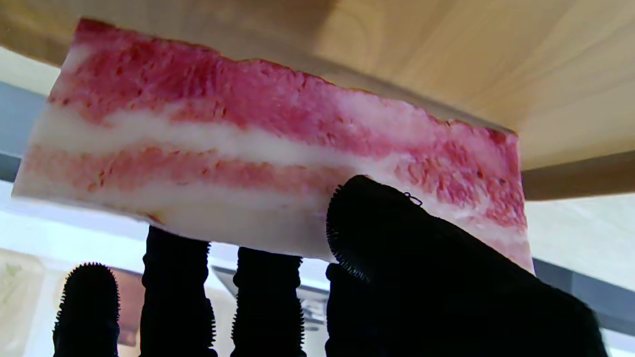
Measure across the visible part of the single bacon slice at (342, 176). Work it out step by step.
Physical span ≈ 14.7 cm
Edge pixels: (45, 105), (526, 221)
Span in pixels = √((526 - 45)² + (221 - 105)²) = 495 px
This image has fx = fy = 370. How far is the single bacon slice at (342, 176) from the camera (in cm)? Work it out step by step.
Distance from the camera = focal length · physical span / span in pixels = 370 · 14.7 / 495 = 11.0 cm
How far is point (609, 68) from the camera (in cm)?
9.1
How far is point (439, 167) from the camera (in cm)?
11.5
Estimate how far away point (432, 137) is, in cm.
11.6
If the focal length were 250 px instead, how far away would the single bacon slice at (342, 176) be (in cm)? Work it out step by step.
Distance from the camera = focal length · physical span / span in pixels = 250 · 14.7 / 495 = 7.4 cm
